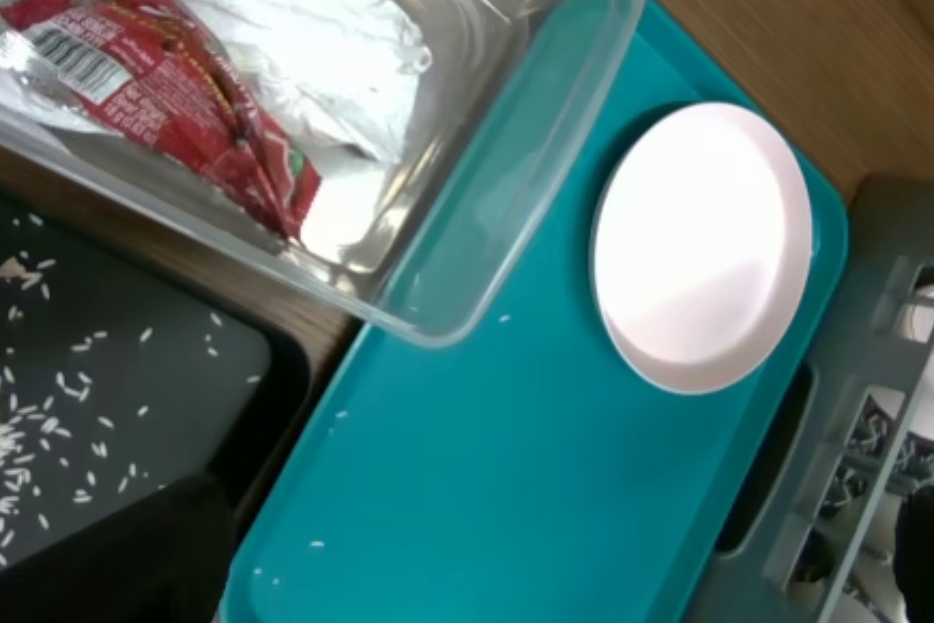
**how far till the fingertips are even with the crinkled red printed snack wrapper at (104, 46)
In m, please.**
0.178 m

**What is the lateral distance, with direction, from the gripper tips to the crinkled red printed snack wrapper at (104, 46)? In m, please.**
Left by 0.161 m

